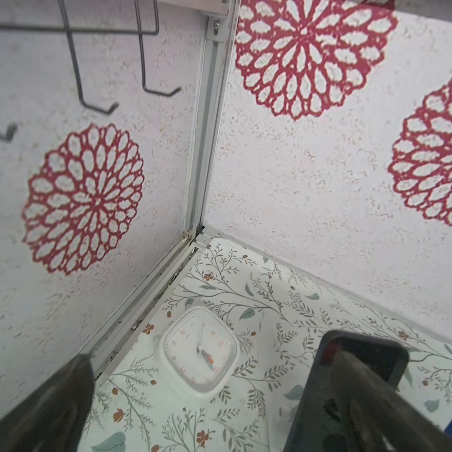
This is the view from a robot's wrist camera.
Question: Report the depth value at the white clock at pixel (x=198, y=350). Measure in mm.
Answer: Roughly 308 mm from the viewpoint.

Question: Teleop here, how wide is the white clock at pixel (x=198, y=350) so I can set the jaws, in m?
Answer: Close to 0.089 m.

